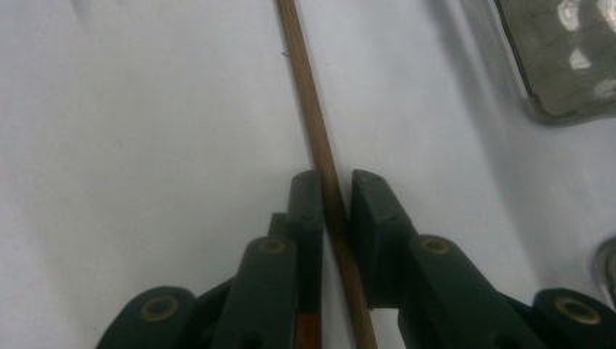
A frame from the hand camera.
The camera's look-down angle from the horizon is 87 deg.
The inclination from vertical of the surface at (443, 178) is 90 deg.
